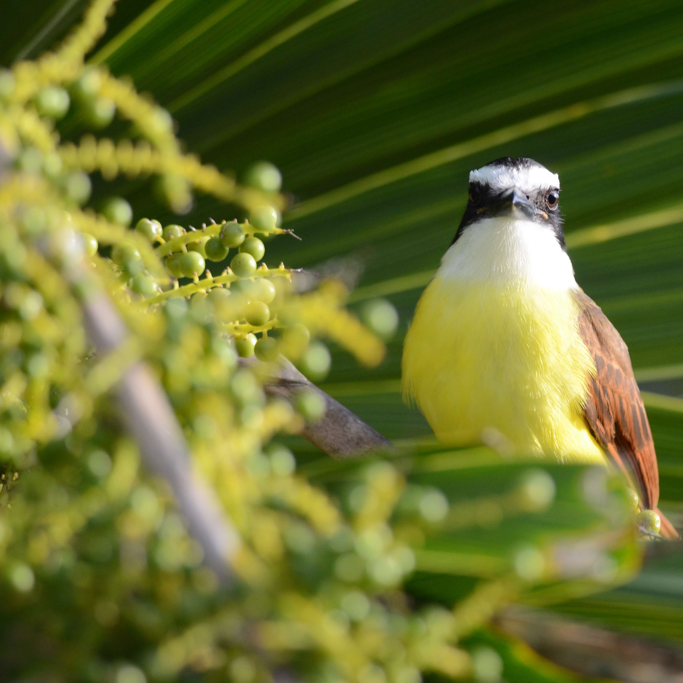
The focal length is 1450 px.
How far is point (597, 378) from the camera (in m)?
0.481
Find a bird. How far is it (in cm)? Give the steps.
Location: (525, 339)
Edges: (470, 172), (662, 534)
Apparent size = √((662 - 470)² + (534 - 172)²) = 410 px
Physical size ≈ 13.5 cm
Depth = focal length × physical size / apparent size = 1450 × 13.5 / 410 = 47.7 cm
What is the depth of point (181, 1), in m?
0.373
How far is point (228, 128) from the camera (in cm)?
41.7
